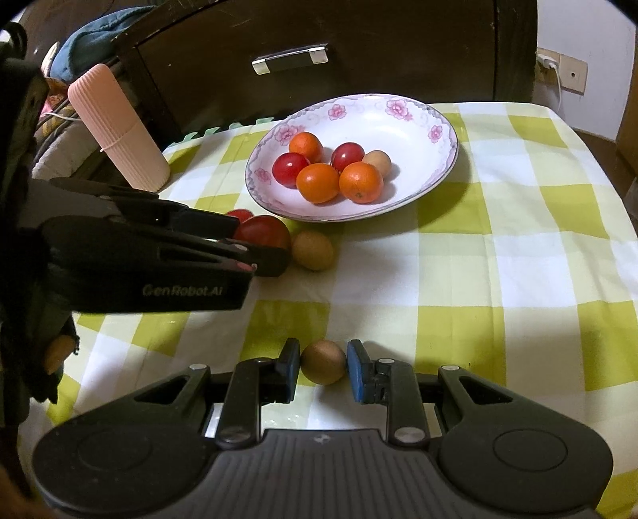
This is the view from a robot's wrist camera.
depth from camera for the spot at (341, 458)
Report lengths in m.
around 0.050 m
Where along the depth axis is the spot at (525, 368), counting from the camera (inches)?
around 5.2 in
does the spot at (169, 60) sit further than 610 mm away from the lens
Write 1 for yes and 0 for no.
0
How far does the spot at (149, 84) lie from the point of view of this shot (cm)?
around 31.9 cm
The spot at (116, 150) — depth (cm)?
around 25.4 cm
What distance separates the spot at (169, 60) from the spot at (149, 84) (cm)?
around 6.3 cm
